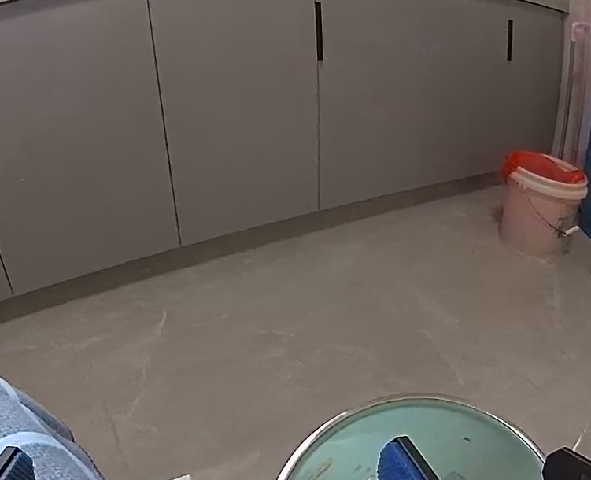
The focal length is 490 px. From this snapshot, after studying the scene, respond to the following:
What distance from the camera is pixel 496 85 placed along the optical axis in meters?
1.527

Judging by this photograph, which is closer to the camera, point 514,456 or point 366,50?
point 514,456

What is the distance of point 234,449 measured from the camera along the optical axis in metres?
0.754

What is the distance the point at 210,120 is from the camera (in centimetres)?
107.3

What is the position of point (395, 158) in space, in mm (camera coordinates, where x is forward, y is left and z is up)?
(1423, -301, 246)

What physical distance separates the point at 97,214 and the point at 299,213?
1.780 ft

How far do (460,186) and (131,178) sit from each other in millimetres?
1140

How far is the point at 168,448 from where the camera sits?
74.5cm

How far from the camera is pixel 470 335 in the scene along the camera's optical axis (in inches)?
40.66

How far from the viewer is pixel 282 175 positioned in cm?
124.2

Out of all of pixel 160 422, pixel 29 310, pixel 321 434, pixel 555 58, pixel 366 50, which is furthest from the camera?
pixel 555 58

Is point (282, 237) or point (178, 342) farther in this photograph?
point (282, 237)

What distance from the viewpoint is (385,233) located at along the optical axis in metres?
1.418

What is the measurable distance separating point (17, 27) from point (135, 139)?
358 millimetres

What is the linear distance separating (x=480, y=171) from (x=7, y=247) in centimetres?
151.0

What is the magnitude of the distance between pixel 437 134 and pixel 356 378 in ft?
2.894

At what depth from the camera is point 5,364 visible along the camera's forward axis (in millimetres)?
894

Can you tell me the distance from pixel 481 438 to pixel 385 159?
1.143 m

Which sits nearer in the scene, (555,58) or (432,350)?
(432,350)

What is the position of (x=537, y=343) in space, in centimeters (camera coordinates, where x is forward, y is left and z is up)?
(101.1, -57.0, -21.1)

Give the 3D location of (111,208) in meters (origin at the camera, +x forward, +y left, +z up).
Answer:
(1.035, 0.407, 0.077)

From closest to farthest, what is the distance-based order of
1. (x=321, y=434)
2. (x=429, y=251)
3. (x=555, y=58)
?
(x=321, y=434), (x=429, y=251), (x=555, y=58)

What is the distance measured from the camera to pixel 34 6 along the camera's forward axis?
76.6 centimetres
